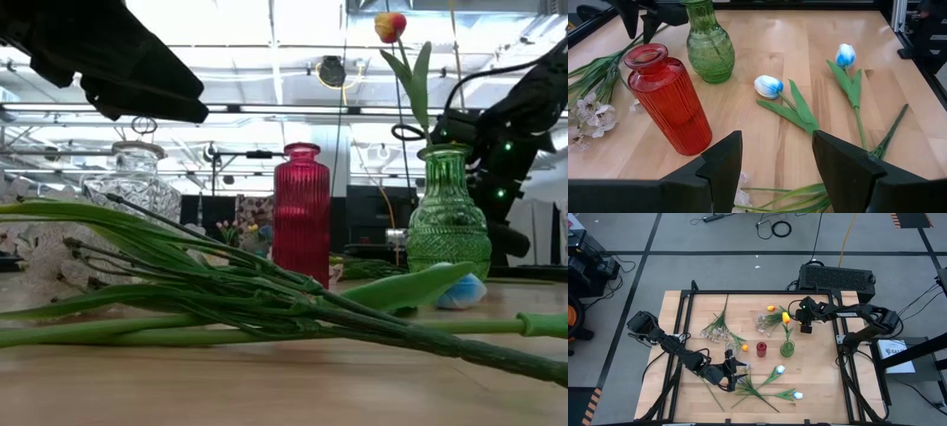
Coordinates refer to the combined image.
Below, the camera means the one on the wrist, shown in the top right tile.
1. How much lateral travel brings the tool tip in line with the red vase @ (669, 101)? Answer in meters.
0.093 m to the left
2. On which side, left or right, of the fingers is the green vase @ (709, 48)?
left
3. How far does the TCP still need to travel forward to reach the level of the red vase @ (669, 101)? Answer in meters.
approximately 0.072 m
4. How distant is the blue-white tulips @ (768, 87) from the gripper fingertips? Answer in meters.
approximately 0.188 m
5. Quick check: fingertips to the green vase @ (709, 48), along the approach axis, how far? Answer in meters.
approximately 0.193 m
